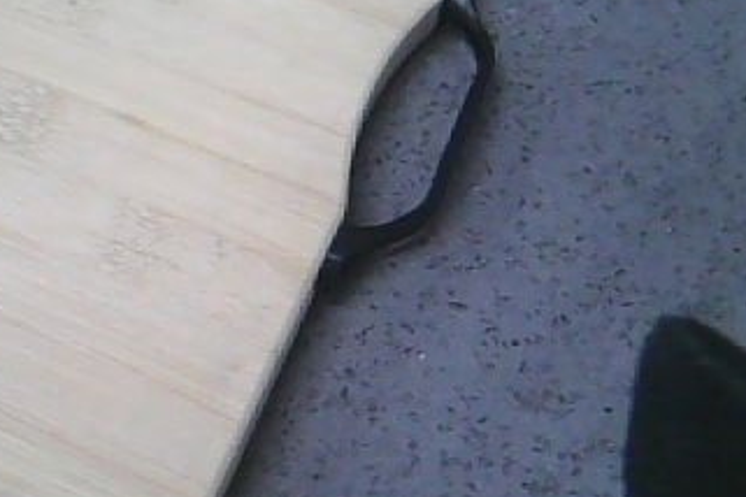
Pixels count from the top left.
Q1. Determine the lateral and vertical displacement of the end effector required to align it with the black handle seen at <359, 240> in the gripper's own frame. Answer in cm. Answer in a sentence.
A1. You'd move 2.3 centimetres right and 5.9 centimetres down.

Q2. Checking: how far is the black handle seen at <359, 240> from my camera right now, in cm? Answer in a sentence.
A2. I'd estimate 27.8 centimetres.

